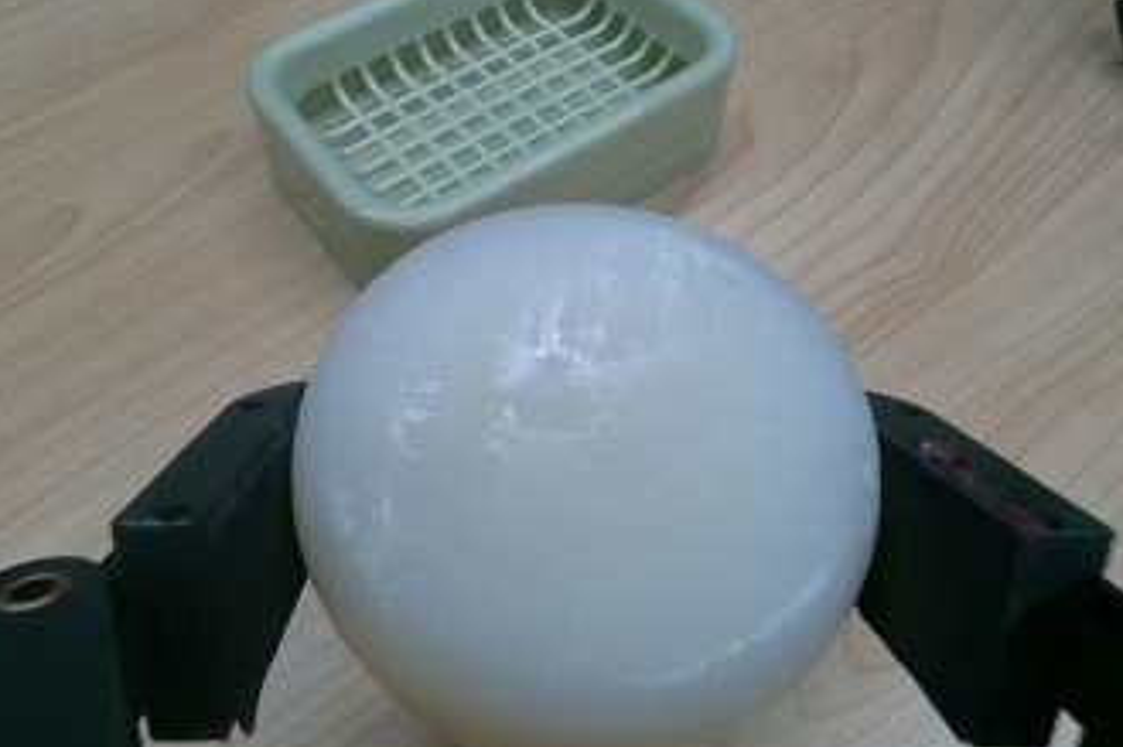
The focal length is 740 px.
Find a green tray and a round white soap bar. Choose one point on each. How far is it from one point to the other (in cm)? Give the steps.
Green tray: at (482, 97), depth ~ 22.1 cm
Round white soap bar: at (588, 441), depth ~ 6.5 cm
Offset in the image plane ~ 9.3 cm
Depth offset = 22.1 - 6.5 = 15.6 cm
Straight-line distance = sqrt(offset in the image plane**2 + depth offset**2) = sqrt(9.3**2 + 15.6**2) = 18.2 cm
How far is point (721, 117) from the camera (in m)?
0.210
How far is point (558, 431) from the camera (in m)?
0.065
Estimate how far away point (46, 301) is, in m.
0.201
